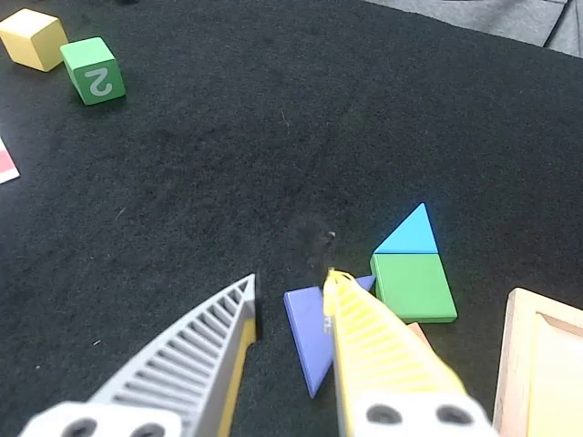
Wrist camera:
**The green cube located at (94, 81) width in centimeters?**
Around 2.9 centimeters.

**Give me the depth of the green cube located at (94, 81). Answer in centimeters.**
Around 26.2 centimeters.

